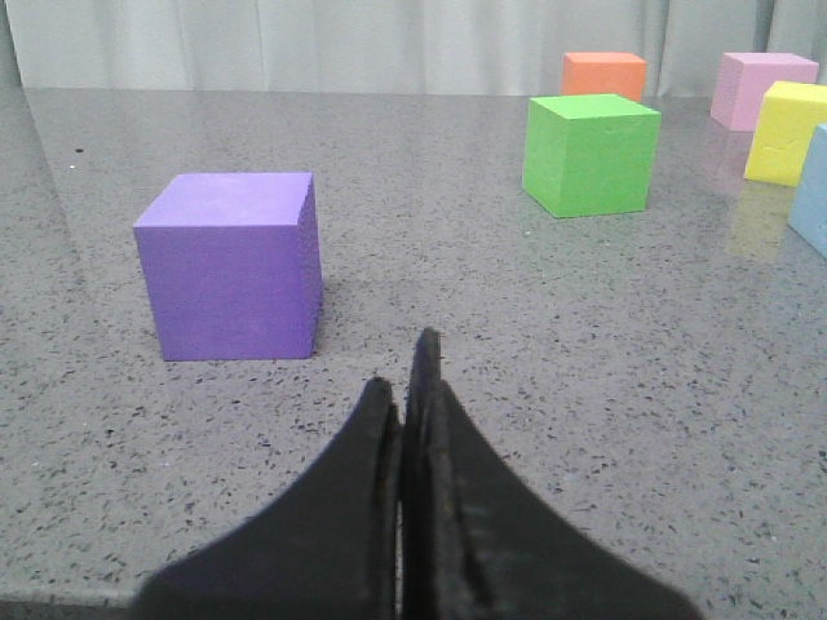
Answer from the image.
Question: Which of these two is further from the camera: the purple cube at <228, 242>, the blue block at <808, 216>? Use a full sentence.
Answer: Seen from the camera, of the purple cube at <228, 242> and the blue block at <808, 216> the further one is the blue block.

